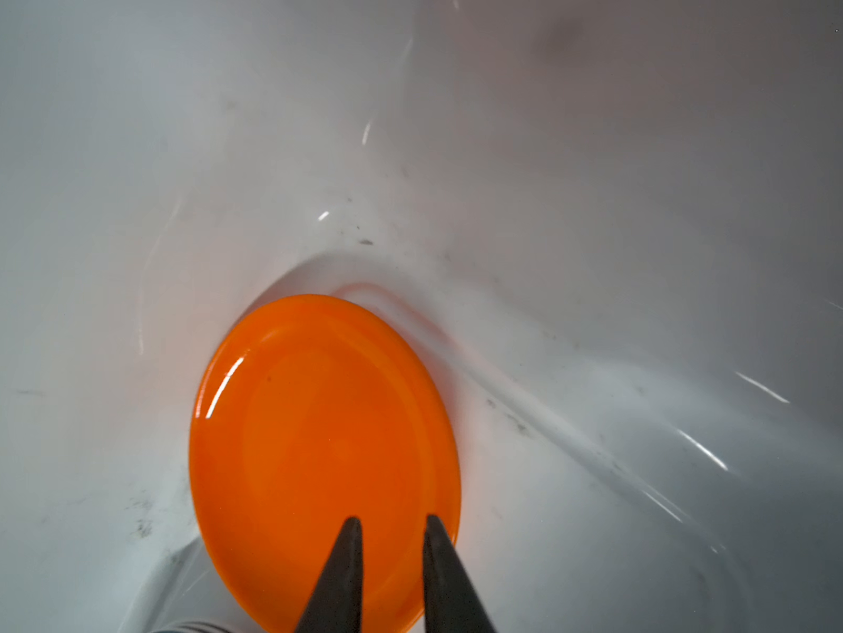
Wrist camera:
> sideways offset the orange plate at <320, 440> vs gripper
Left by 1 inch
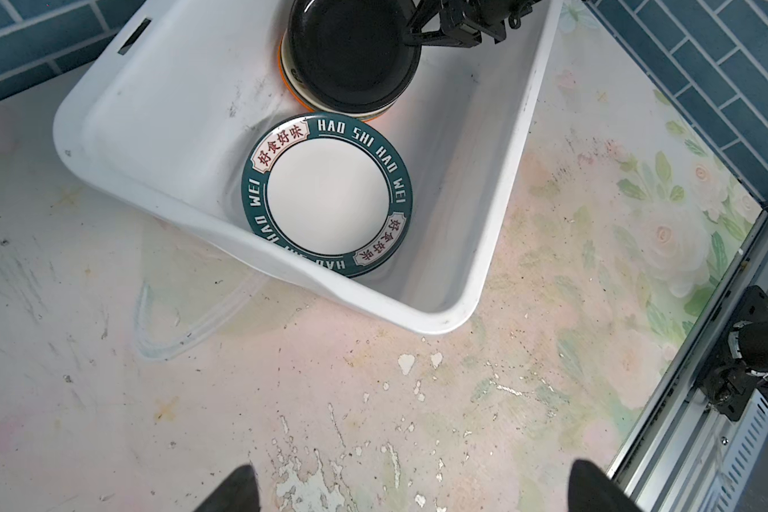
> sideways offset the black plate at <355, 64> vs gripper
Left by 2 inches
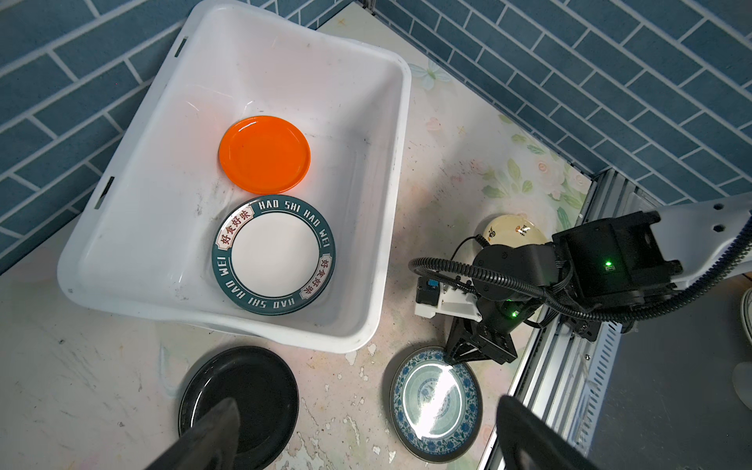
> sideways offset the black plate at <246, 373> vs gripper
Left by 6 inches
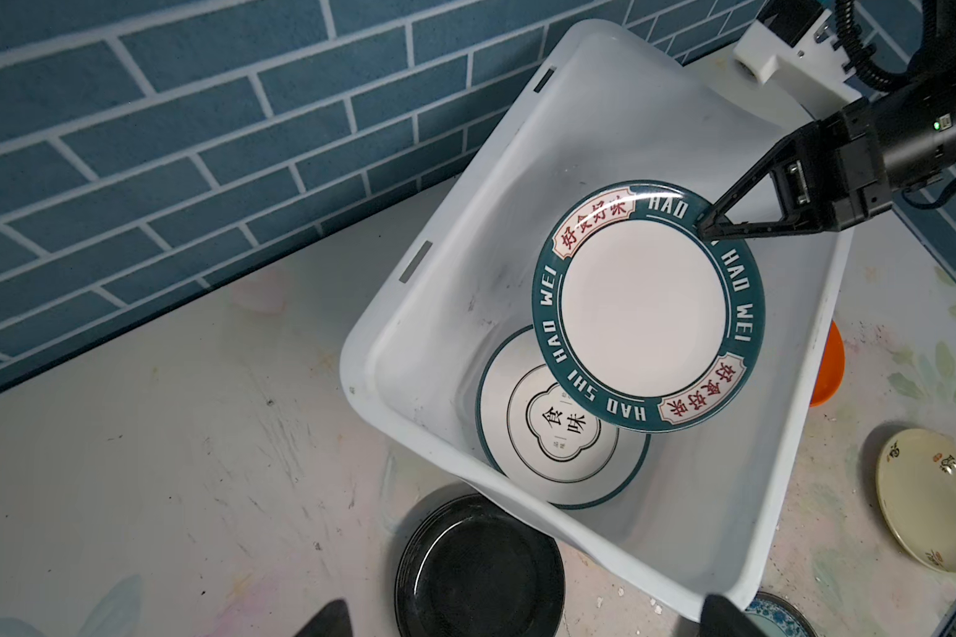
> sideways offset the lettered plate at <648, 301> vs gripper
Right by 4 inches
